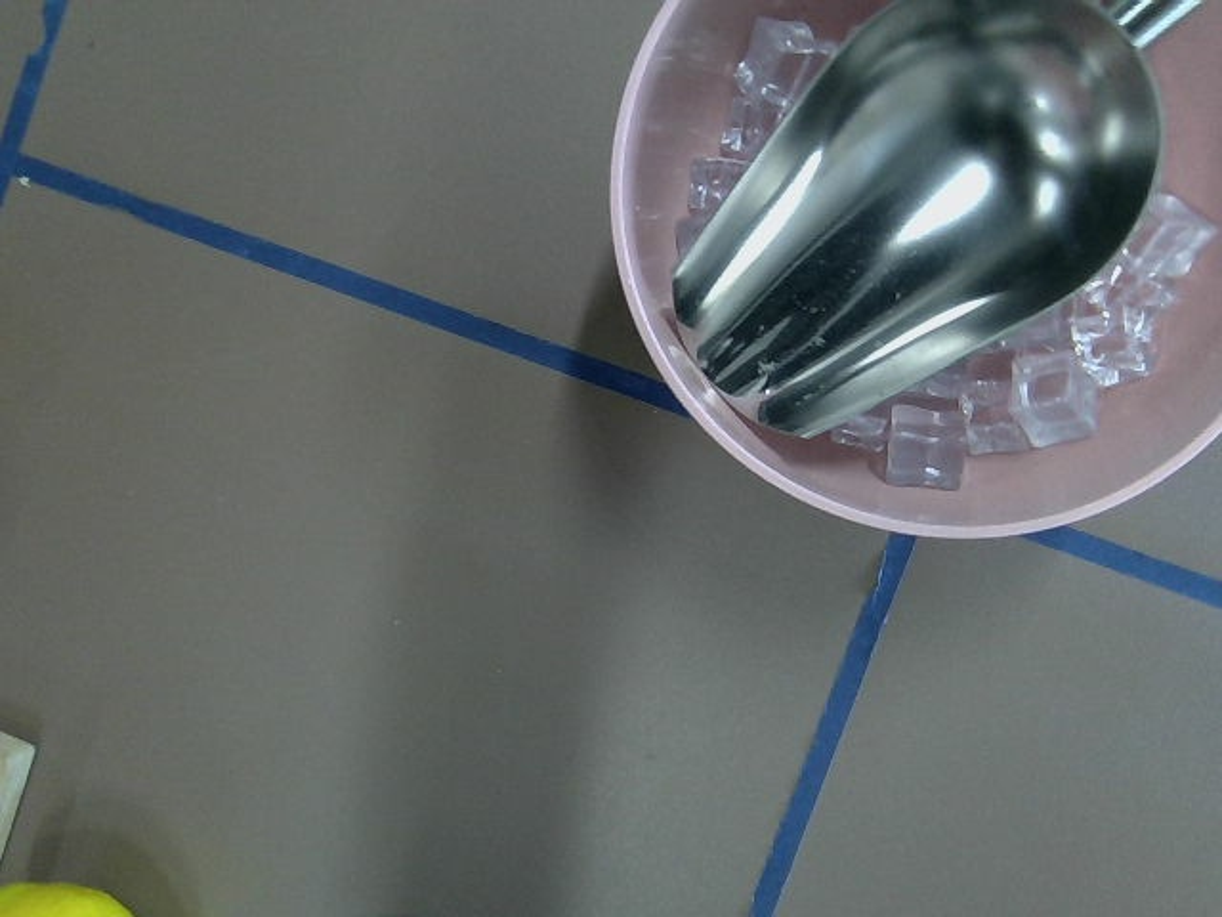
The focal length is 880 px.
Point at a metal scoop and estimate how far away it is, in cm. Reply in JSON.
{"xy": [965, 163], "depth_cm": 26.5}
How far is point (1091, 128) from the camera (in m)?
0.25
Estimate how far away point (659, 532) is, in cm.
35.7
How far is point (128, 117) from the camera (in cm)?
36.8
